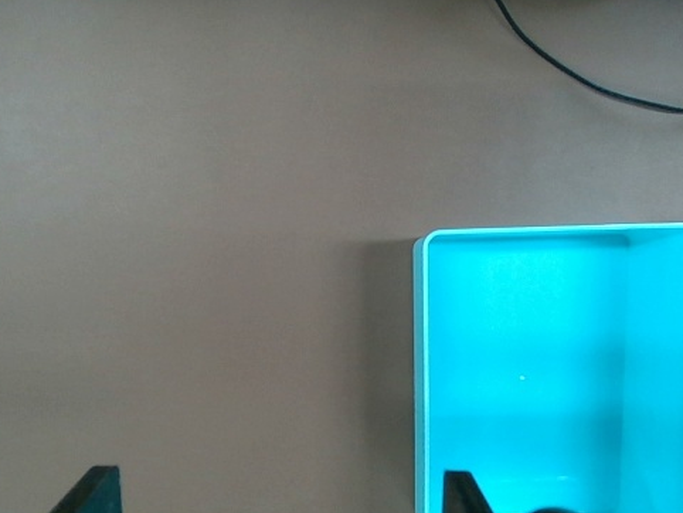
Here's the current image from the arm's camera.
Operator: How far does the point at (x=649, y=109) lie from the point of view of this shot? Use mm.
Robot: 558 mm.
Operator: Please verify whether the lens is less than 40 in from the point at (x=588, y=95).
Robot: Yep.
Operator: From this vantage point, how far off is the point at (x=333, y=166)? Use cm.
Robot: 54.6 cm.
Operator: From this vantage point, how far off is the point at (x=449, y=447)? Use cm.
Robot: 56.0 cm.
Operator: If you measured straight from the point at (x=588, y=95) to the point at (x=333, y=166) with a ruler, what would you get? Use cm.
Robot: 26.2 cm.
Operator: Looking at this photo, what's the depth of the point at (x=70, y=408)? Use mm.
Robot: 544 mm.
